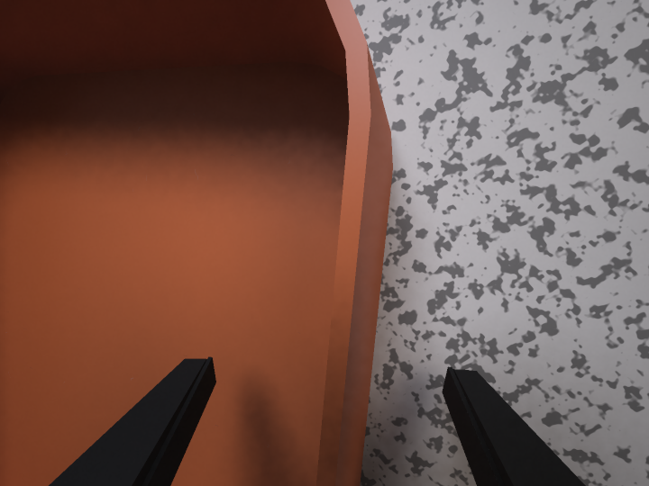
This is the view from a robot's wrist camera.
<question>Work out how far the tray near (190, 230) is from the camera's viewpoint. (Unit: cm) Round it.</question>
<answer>10 centimetres.</answer>
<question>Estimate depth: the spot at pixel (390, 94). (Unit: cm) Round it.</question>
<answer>8 centimetres.</answer>
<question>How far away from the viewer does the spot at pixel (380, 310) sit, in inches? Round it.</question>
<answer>3 inches.</answer>
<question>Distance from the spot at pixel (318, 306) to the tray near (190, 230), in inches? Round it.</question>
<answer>2 inches.</answer>
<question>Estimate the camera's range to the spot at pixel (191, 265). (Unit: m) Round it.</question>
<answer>0.10 metres.</answer>
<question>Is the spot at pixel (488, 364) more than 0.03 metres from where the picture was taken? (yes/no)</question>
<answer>Yes.</answer>
